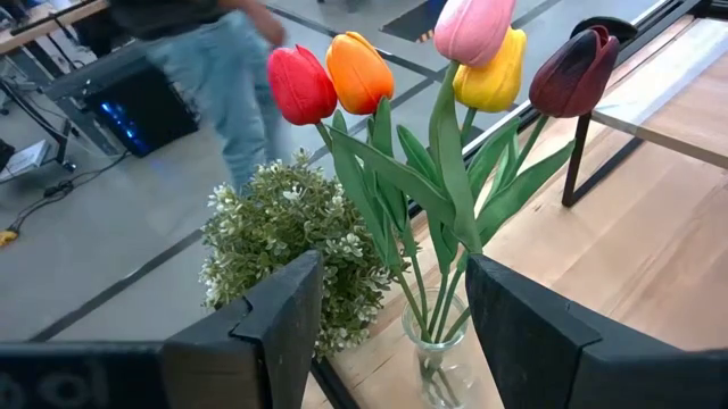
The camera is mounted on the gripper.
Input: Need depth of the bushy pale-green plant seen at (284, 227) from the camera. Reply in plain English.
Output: Estimated at 27.4 centimeters.
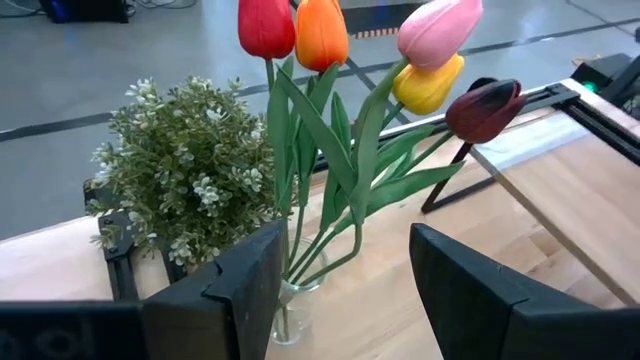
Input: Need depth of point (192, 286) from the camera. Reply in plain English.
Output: Estimated at 6.3 centimeters.
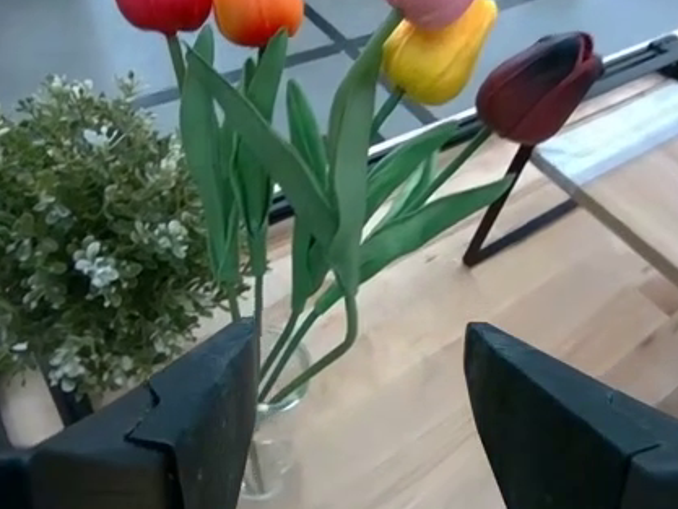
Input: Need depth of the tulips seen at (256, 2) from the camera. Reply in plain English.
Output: Estimated at 18.0 centimeters.
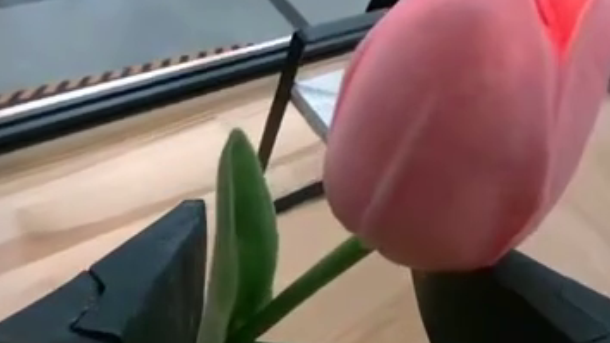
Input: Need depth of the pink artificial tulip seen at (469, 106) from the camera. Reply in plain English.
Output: Estimated at 6.6 centimeters.
